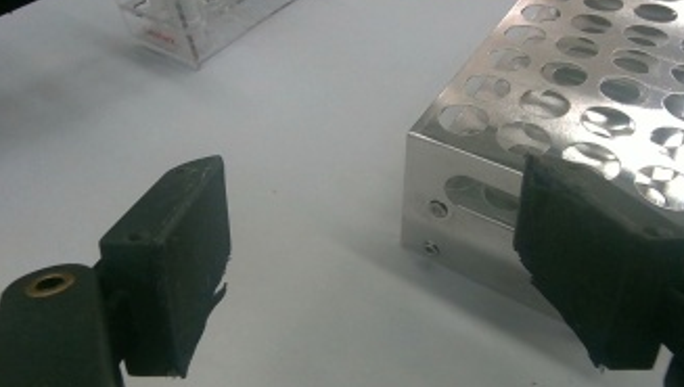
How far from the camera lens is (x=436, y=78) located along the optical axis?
31.8cm

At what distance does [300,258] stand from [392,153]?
0.287 ft

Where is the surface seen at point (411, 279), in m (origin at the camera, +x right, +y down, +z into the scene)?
(0.032, 0.040, 0.215)

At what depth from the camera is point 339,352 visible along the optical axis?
0.635 feet

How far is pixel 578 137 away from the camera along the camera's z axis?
16.5 cm

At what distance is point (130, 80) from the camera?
34.0 centimetres

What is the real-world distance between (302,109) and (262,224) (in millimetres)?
97

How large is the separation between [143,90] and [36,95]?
82 millimetres

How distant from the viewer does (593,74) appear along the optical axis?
190mm

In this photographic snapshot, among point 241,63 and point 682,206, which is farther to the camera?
point 241,63

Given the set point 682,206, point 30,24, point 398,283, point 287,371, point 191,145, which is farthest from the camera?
point 30,24

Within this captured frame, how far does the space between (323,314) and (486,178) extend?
0.310 ft

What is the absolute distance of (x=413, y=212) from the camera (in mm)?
204

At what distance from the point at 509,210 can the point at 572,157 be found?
0.096ft

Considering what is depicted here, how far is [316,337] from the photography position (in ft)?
0.65

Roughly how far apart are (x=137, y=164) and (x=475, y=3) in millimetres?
298

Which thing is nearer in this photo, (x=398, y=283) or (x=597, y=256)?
(x=597, y=256)

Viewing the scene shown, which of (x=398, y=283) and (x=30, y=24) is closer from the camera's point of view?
(x=398, y=283)

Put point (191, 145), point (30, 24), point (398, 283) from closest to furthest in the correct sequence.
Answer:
point (398, 283)
point (191, 145)
point (30, 24)

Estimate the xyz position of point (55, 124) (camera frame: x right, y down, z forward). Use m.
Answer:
(-0.197, -0.047, 0.309)

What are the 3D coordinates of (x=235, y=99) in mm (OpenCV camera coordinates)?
(-74, -65, 315)

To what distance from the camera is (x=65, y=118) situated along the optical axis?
313mm

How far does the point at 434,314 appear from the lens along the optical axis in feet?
0.66
